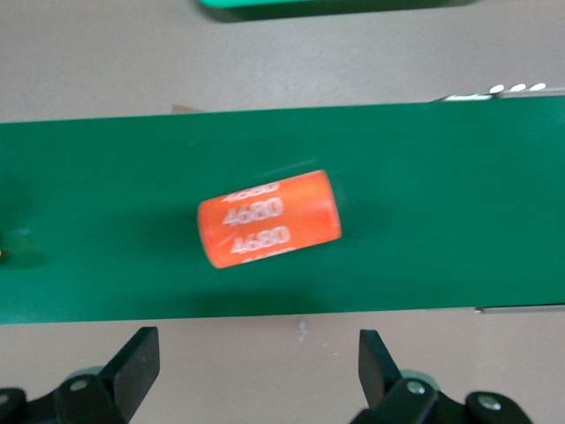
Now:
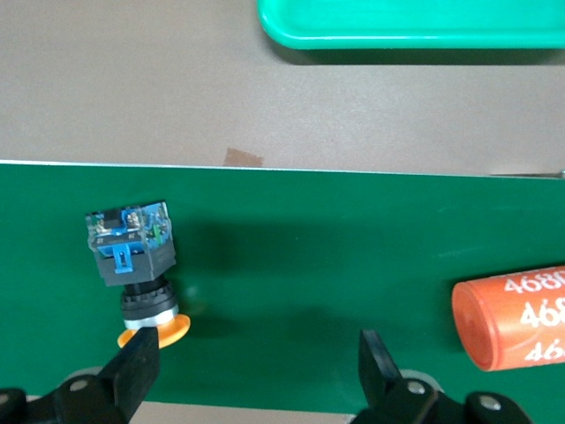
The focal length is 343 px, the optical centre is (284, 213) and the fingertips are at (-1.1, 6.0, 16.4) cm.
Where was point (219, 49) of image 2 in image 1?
[154, 13]
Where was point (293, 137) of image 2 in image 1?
[230, 89]
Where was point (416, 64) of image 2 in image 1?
[333, 13]
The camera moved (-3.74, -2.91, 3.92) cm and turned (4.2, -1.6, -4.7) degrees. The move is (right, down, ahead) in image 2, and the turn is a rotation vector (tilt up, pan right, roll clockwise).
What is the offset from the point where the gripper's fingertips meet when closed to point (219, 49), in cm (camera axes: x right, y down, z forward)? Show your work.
Match in image 1: (154, 13)
Lens distortion: small
Corrected for the turn = (154, 13) rotated by (-4.2, 1.6, 4.7) degrees = (185, 38)
Parallax in x = 185 - 219 = -34 px
Pixels from centre = 185 - 284 = -99 px
Depth = (focal length * move right - pixels from centre * move ahead) / parallax = (343 * (-3.74) - (-99) * 3.92) / (-34) = (-1282.82 - (-388.08)) / (-34) = -894.74 / (-34) = 26.3 cm
Right of the camera = (x - centre x) * depth / focal length = (219 - 284) * 26.3 / 343 = -5.0 cm
Down from the camera = (y - centre y) * depth / focal length = (49 - 213) * 26.3 / 343 = -12.6 cm
Offset = (right, down, depth) - fingertips = (-5.0, -12.6, 26.3) - (-1.1, 6.0, 16.4) = (-3.9, -18.6, 9.9) cm
Would closing now pinch that exact spot? no
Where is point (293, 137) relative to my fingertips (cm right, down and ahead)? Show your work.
Match in image 1: (230, 89)
Lens distortion: small
Corrected for the turn = (230, 89) rotated by (-4.2, 1.6, 4.7) degrees = (250, 114)
Parallax in x = 250 - 293 = -43 px
Pixels from centre = 250 - 284 = -34 px
Depth = (focal length * move right - pixels from centre * move ahead) / parallax = (343 * (-3.74) - (-34) * 3.92) / (-43) = (-1282.82 - (-133.28)) / (-43) = -1149.54 / (-43) = 26.7 cm
Right of the camera = (x - centre x) * depth / focal length = (293 - 284) * 26.7 / 343 = 0.7 cm
Down from the camera = (y - centre y) * depth / focal length = (137 - 213) * 26.7 / 343 = -5.9 cm
Offset = (right, down, depth) - fingertips = (0.7, -5.9, 26.7) - (-1.1, 6.0, 16.4) = (1.8, -11.9, 10.3) cm
Would closing now pinch that exact spot? no
